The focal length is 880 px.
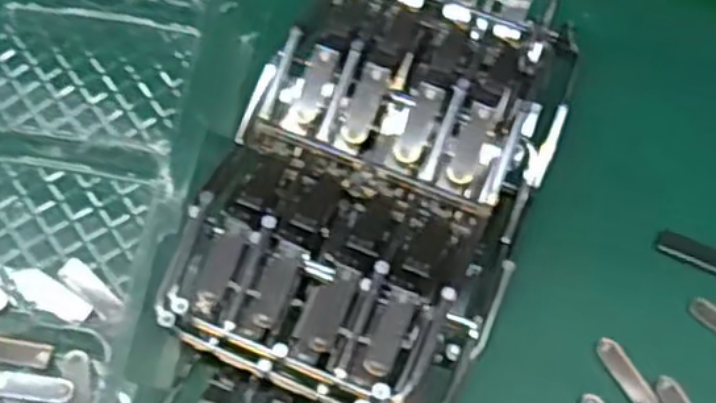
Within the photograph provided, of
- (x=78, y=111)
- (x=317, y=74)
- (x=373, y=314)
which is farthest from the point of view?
(x=78, y=111)

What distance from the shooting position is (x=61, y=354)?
302mm

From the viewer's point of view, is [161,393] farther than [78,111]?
No

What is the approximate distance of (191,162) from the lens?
31.6cm

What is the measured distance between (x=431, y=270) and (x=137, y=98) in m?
0.143

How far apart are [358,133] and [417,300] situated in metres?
0.066

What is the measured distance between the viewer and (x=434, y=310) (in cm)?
27.7

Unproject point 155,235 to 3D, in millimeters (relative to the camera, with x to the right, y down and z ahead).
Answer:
(-70, 12, 304)

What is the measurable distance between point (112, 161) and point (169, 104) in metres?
0.034

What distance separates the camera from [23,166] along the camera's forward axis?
33.4cm

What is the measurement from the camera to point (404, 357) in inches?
10.87

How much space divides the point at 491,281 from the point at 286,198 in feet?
0.253

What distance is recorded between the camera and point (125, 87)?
1.151ft

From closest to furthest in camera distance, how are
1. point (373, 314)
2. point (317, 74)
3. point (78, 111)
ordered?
point (373, 314), point (317, 74), point (78, 111)

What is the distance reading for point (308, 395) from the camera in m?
0.285

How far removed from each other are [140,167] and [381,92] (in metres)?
0.097

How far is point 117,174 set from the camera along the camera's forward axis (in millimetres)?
333

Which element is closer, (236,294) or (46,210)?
(236,294)

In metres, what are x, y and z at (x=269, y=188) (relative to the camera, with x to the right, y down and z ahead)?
(-0.030, -0.004, 0.298)

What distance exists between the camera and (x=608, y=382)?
1.005 feet

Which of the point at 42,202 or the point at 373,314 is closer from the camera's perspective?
the point at 373,314

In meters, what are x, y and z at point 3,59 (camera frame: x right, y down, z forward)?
(-0.142, -0.057, 0.356)

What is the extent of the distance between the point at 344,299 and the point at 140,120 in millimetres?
121
